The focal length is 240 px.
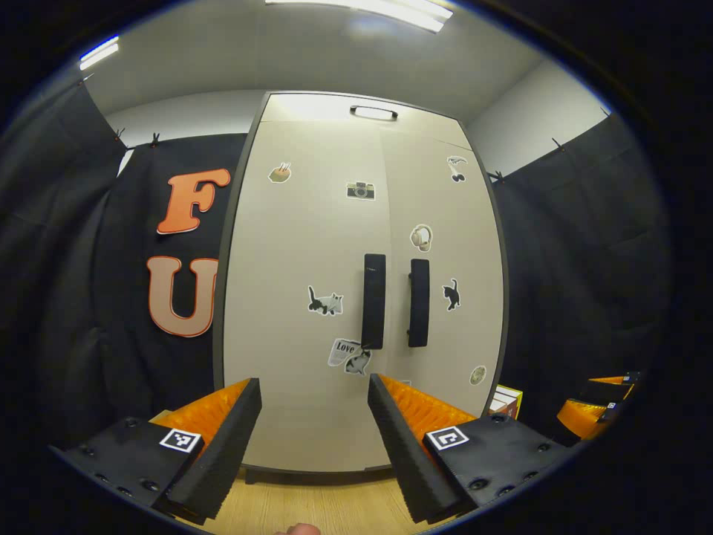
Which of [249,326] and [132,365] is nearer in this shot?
[249,326]

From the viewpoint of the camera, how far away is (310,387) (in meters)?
0.339

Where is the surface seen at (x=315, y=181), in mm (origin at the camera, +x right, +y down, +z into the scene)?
(-71, -181, 409)

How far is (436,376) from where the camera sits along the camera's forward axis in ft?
1.244

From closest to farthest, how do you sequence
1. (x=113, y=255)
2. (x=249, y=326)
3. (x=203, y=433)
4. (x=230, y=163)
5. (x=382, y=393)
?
(x=203, y=433)
(x=382, y=393)
(x=249, y=326)
(x=113, y=255)
(x=230, y=163)

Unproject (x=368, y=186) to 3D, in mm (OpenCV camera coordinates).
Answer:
(28, -170, 423)

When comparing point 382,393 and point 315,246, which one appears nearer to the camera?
point 382,393

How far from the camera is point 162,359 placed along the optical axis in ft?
2.276

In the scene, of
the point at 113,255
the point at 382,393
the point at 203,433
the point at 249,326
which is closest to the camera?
the point at 203,433

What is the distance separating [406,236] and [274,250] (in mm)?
229

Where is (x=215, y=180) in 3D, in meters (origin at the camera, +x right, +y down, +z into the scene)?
(-0.624, -0.464, 0.876)

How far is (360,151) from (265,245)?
293 millimetres

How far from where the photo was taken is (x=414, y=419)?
0.091 m

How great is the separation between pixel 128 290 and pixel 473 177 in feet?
4.307

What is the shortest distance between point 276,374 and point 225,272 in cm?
21.1

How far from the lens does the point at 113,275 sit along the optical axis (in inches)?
23.63

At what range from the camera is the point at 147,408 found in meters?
0.598

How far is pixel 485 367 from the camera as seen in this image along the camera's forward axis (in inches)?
15.73

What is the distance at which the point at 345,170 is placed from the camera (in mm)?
424

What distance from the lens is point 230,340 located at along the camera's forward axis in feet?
1.078

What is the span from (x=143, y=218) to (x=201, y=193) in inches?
12.58

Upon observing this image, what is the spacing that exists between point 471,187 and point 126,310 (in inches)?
51.84

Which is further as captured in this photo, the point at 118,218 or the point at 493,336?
the point at 118,218
